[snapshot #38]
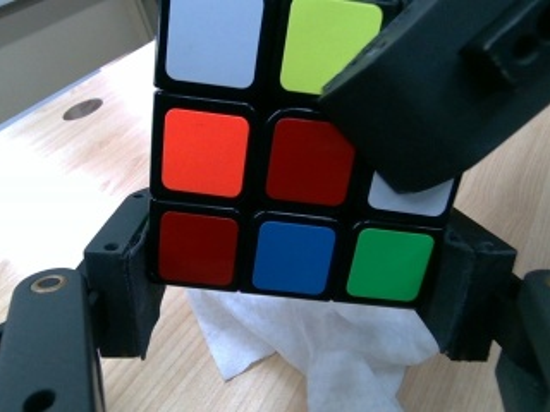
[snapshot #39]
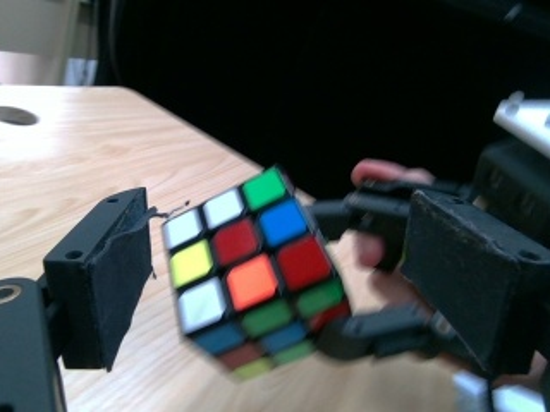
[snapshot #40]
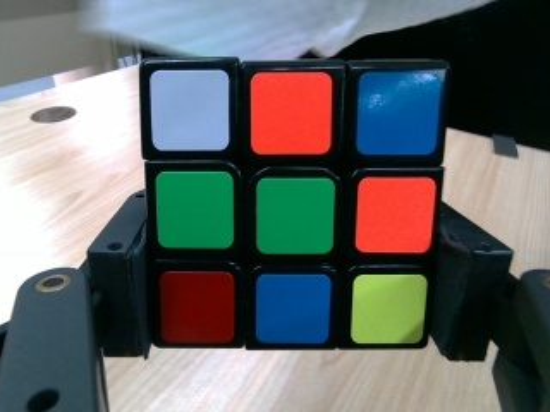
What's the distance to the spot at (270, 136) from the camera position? ~74 millimeters.
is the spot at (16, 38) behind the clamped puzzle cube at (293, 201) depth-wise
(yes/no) Yes.
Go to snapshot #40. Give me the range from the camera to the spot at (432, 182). ~77 millimeters.
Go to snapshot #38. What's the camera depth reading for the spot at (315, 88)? ~69 millimeters.
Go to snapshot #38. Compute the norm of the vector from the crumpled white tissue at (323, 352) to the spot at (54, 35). ~1760 millimeters.
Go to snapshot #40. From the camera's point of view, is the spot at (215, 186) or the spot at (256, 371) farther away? The spot at (256, 371).
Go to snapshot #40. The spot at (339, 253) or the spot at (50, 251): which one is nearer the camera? The spot at (339, 253).
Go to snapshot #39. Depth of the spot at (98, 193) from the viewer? ~340 millimeters.
